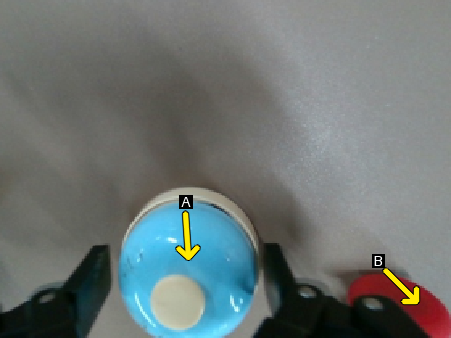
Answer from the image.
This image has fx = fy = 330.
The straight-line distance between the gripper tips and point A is 5 cm.
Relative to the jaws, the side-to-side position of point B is 10 cm right.
